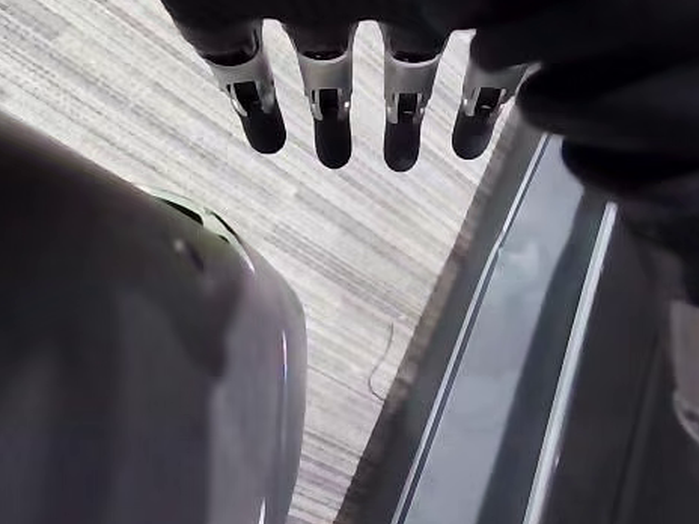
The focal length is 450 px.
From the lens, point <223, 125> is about 584 mm away.
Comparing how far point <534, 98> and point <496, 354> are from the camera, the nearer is point <534, 98>.
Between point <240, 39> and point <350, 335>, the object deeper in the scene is point <350, 335>.
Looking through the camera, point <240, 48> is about 109 mm away.
